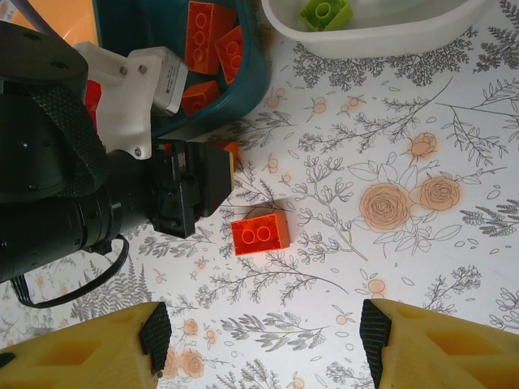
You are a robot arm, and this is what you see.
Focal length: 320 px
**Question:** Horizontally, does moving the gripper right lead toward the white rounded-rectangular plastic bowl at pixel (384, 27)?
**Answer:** Yes.

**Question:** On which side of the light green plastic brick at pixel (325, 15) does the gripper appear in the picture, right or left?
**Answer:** Left.

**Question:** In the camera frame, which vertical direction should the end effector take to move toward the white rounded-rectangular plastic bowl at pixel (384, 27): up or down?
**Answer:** Up.

